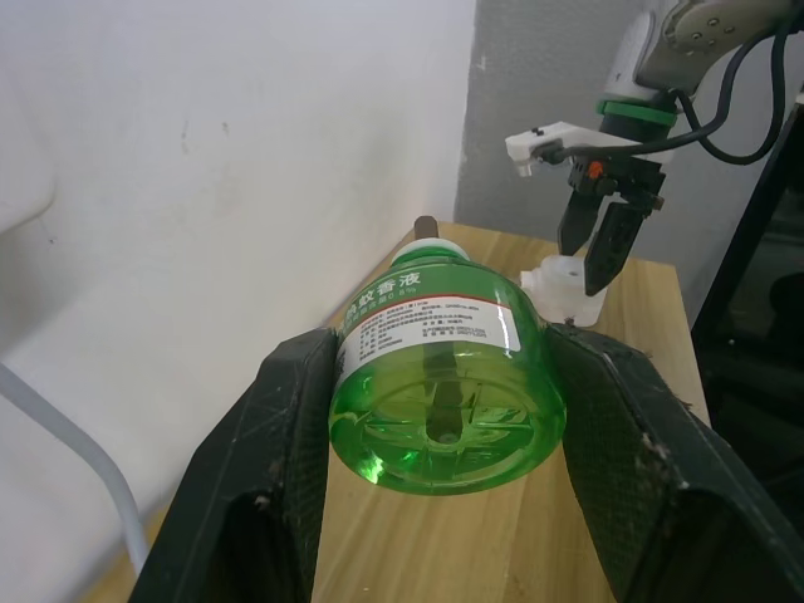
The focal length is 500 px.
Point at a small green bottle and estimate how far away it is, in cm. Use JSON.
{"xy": [447, 407], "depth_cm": 8.5}
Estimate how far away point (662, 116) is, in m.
0.323
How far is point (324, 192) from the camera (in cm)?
43.6
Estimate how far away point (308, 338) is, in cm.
9.0
